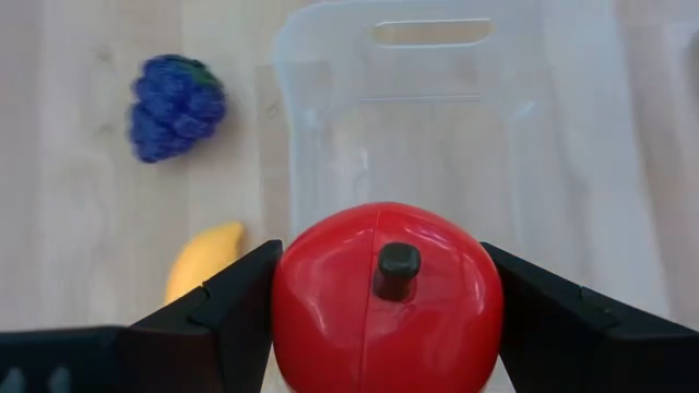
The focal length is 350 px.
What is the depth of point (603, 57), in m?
0.223
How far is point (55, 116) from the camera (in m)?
0.225
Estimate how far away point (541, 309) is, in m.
0.074
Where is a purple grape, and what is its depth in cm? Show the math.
Pixel: (176, 105)
Opposite edges: (178, 55), (178, 155)
Apparent span = 155 - 55 = 100 px
True span ≈ 5.3 cm
Depth = focal length · true span / apparent span = 350 · 5.3 / 100 = 18.6 cm
